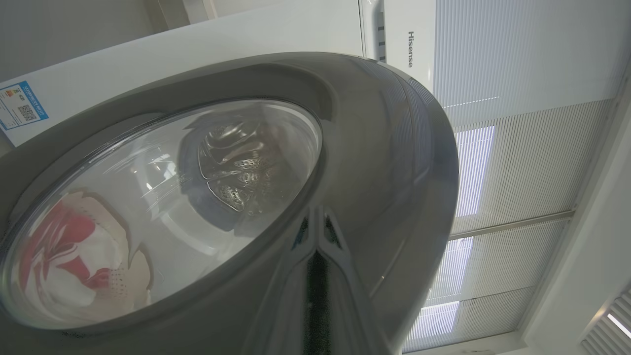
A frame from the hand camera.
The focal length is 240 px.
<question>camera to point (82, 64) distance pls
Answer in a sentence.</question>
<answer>The depth of point (82, 64) is 0.343 m.</answer>
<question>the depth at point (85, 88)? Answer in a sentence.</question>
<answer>The distance from the camera to point (85, 88) is 0.359 m.</answer>
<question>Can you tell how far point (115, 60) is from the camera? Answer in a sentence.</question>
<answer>Along the camera's viewing axis, point (115, 60) is 0.347 m out.</answer>
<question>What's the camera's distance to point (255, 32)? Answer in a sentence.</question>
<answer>Seen from the camera, point (255, 32) lies at a depth of 0.357 m.</answer>
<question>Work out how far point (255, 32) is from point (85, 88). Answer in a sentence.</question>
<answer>Measured point to point, point (255, 32) and point (85, 88) are 0.282 m apart.</answer>
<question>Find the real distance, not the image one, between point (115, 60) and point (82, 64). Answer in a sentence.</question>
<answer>Between point (115, 60) and point (82, 64), the distance is 0.051 m.</answer>
